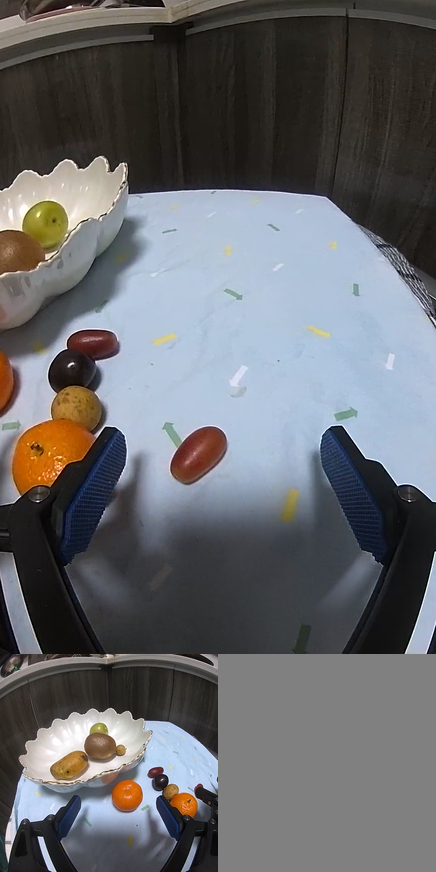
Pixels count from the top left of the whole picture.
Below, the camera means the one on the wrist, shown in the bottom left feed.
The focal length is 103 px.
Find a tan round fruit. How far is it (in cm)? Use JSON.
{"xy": [170, 791], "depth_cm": 14.3}
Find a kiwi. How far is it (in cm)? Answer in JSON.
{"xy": [100, 746], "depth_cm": 18.2}
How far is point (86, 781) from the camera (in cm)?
11.0
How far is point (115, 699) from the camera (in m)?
0.518
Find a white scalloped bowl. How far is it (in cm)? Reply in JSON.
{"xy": [40, 741], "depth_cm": 20.6}
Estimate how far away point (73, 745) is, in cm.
25.8
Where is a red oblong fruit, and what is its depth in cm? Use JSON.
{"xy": [155, 771], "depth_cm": 18.1}
